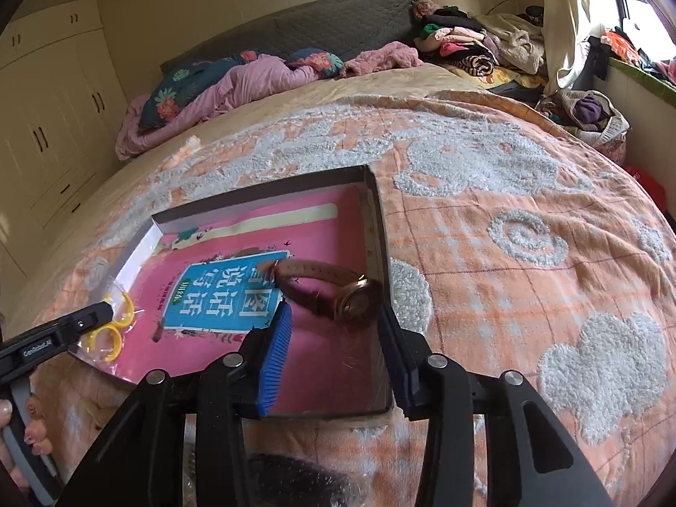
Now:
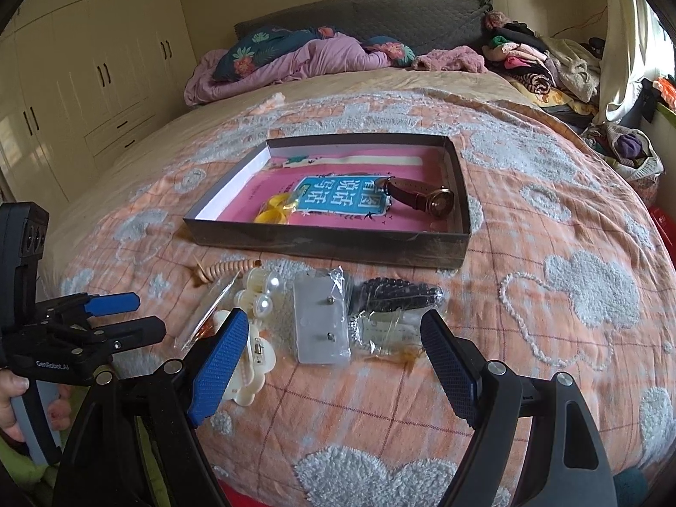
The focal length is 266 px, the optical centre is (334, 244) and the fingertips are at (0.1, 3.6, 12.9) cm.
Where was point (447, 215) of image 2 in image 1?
[371, 320]
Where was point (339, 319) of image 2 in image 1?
out of view
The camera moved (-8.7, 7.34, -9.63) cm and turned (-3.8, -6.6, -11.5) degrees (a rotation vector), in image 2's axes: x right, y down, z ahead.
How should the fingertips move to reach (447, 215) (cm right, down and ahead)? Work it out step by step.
Same point in image 1: (371, 320)
Lens distortion: small
Corrected for the turn = (371, 320) rotated by (3.8, 6.6, 11.5) degrees = (387, 312)
Shift in y = 312 - 215 = 97 px
Pixels from centre = 312 - 244 = 68 px
Depth = (focal length × move down - pixels from centre × move ahead) / shift = (266 × 7.34 - 68 × (-9.63)) / 97 = (1952.44 - (-654.84)) / 97 = 2607.28 / 97 = 26.9 cm
Right of the camera ≈ 12.3 cm
Down from the camera ≈ -3.2 cm
Offset = (right, down, depth) - fingertips = (12.3, -3.2, 26.9) - (0.1, 3.6, 12.9) = (12.2, -6.8, 14.0) cm
Between the fingers? no
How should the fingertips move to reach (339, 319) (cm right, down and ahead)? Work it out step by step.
Same point in image 1: out of view, so can't triangulate
Depth by eye ≈ 17.8 cm
Right of the camera ≈ 0.4 cm
Down from the camera ≈ 5.2 cm
Offset = (right, down, depth) - fingertips = (0.4, 5.2, 17.8) - (0.1, 3.6, 12.9) = (0.3, 1.6, 4.9) cm
Between the fingers? no
